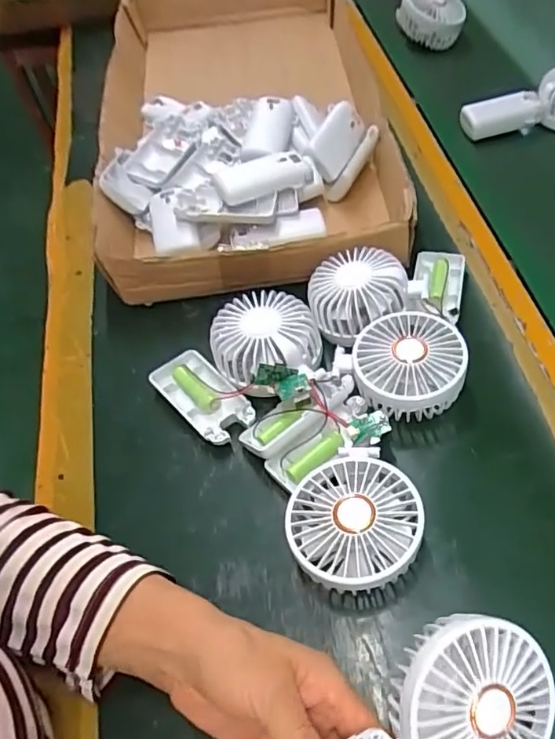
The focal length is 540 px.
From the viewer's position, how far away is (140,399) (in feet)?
1.57

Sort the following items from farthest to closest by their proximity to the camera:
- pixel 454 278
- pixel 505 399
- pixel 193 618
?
pixel 454 278 → pixel 505 399 → pixel 193 618

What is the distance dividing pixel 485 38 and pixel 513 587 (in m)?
0.81

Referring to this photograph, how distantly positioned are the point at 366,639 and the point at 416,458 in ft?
0.46

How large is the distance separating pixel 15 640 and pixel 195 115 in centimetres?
57.6

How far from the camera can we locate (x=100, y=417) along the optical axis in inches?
18.87

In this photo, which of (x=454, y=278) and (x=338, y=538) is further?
(x=454, y=278)

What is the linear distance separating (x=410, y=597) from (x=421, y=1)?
83.8cm

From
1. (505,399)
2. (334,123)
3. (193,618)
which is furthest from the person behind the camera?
(334,123)

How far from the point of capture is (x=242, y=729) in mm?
263

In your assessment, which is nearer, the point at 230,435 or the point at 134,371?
the point at 230,435

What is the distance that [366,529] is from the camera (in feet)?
1.05

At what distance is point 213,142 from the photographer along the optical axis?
0.67 meters

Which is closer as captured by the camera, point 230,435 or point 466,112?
point 230,435

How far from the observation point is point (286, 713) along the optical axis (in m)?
0.24

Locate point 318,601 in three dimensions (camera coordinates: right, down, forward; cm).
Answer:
(2.8, 15.5, 33.8)

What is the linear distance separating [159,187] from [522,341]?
406 mm

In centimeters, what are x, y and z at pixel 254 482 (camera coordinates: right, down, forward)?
(-1.3, 9.1, 41.3)

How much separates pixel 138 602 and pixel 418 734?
163 millimetres

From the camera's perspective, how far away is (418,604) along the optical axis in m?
0.32

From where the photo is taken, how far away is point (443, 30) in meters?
0.81

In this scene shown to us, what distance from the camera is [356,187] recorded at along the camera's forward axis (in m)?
0.64

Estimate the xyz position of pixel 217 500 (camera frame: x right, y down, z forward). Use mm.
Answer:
(-40, 103, 409)
